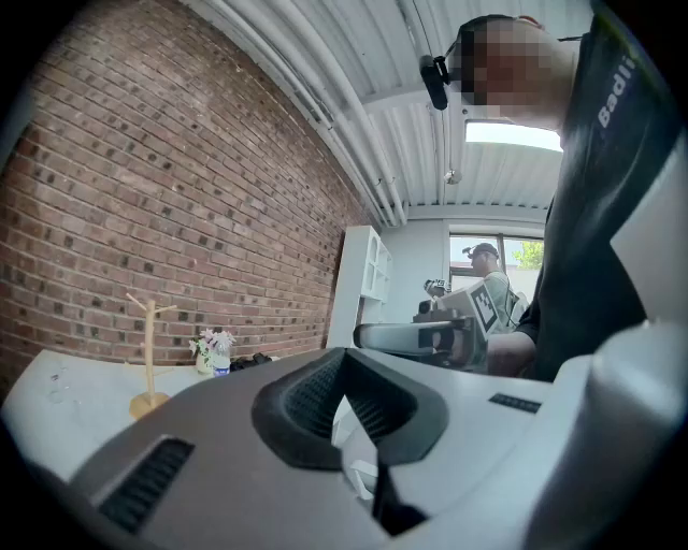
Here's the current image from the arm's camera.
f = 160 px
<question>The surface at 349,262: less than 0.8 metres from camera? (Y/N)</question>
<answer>N</answer>
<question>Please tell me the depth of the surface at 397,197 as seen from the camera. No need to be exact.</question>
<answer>1.9 metres</answer>
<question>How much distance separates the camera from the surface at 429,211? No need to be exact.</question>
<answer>2.5 metres</answer>
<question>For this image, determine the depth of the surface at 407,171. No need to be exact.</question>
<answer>1.8 metres</answer>
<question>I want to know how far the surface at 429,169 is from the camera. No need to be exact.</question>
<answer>1.8 metres</answer>
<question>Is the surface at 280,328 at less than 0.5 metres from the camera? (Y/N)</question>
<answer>N</answer>
